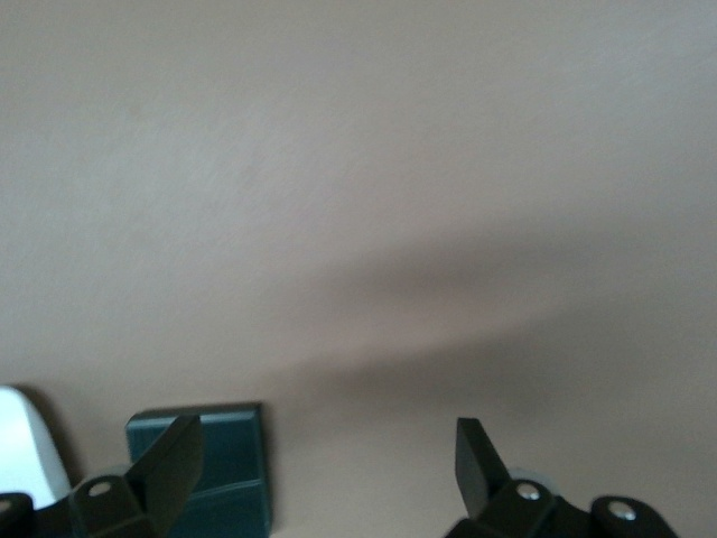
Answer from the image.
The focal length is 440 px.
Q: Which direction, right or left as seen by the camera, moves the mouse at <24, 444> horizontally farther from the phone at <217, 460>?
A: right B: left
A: B
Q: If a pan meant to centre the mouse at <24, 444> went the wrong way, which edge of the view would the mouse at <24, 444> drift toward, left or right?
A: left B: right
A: A
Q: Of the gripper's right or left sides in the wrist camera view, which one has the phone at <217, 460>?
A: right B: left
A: B
